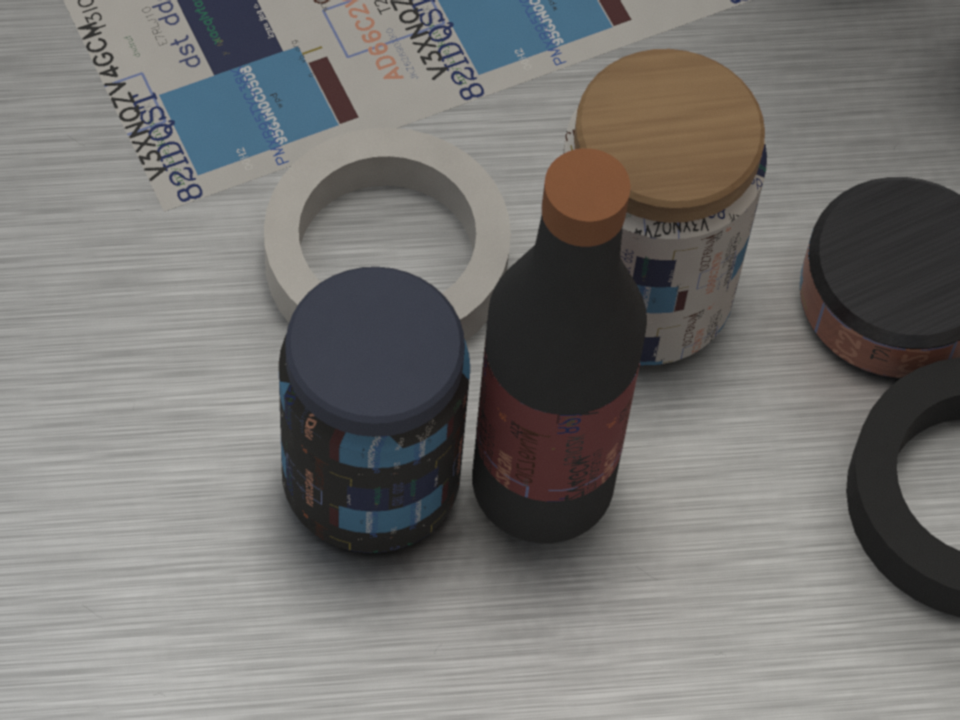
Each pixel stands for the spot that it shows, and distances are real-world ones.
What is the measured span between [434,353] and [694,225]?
120mm

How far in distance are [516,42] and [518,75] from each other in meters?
0.018

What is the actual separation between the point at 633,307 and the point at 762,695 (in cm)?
19.1

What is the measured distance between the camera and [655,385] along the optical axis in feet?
4.023

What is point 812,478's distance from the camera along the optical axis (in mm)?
1208

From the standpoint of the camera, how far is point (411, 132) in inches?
49.34

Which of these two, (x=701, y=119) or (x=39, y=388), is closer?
(x=701, y=119)

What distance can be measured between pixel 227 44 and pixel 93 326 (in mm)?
156

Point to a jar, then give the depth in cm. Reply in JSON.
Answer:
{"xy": [679, 185], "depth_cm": 112.1}

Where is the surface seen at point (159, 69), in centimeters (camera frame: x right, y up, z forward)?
(-14.4, 13.0, 129.1)

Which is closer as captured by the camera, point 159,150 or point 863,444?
point 863,444

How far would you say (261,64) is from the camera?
1295 millimetres

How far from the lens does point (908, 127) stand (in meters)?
1.296

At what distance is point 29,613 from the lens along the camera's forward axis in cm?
116.2

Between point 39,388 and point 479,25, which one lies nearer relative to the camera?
point 39,388

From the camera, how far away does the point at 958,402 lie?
1.210 metres

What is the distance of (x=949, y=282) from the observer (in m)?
1.217

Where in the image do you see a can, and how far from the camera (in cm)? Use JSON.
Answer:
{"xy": [886, 275], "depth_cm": 121.7}

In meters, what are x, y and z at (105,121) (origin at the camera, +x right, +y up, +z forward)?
(-0.166, 0.106, 1.277)
